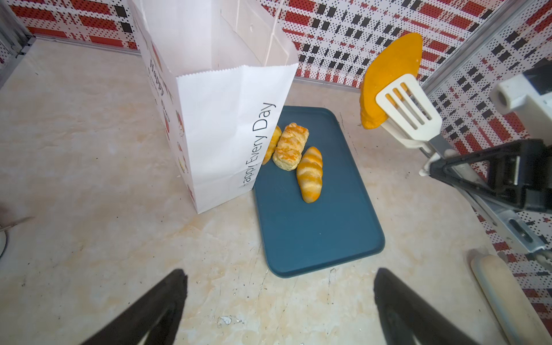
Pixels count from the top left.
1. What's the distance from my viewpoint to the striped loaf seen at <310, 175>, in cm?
About 41.0 cm from the camera.
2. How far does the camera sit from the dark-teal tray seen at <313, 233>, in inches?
The depth is 15.5 in.
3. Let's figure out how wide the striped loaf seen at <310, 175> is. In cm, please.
Around 5.7 cm across.
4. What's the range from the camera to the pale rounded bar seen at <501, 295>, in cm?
The depth is 41.1 cm.
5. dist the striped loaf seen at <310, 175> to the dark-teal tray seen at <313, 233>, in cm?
Best guess: 11.1 cm.
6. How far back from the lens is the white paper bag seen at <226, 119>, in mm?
Approximately 194 mm.
